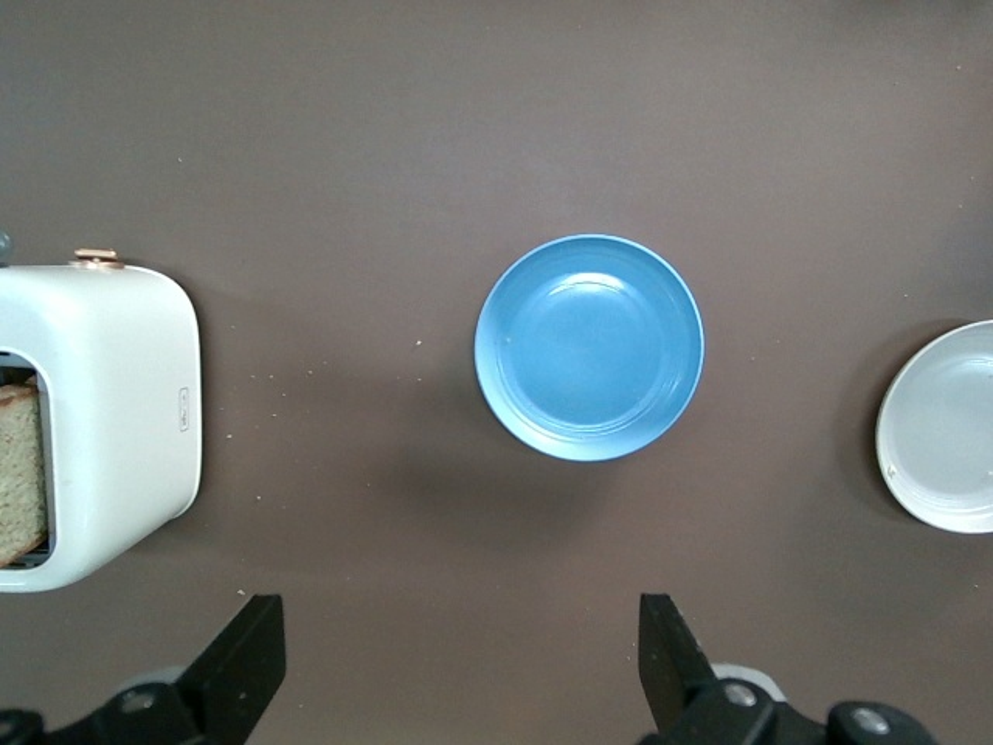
jaw alignment to the blue plate at <588, 348> = 8.8 centimeters to the right / 5.6 centimeters up.
side offset from the fingertips to the brown bread slice at <19, 474> = 30.4 centimeters to the left.
forward fingertip travel left to the blue plate at <588, 348> = 38.4 centimeters.
the white toaster at <110, 419> z distance from camera = 41.7 centimeters.
shift to point the gripper at the white toaster at <110, 419> = 26.4 centimeters to the left / 1.1 centimeters up.
the brown bread slice at <19, 474> axial distance ahead of gripper = 22.2 centimeters.
